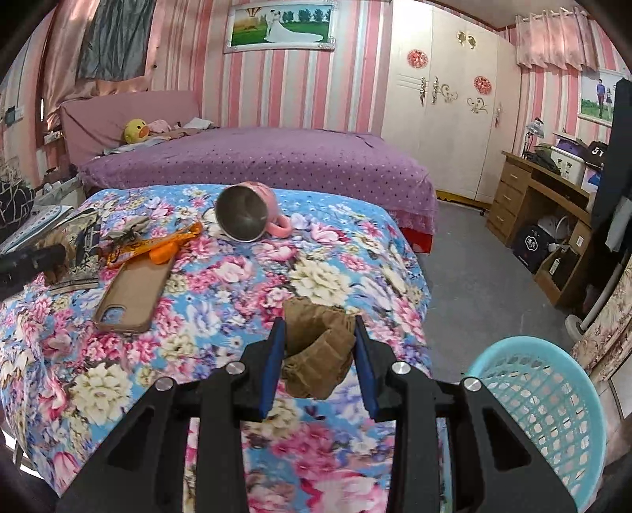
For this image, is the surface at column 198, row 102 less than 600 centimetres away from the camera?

yes

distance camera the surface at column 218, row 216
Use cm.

30.9 centimetres

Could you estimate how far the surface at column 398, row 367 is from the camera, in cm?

7.4 centimetres

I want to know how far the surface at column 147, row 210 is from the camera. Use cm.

37.1 centimetres

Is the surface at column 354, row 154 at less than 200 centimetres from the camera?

yes

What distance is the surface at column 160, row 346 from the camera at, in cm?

16.8 centimetres

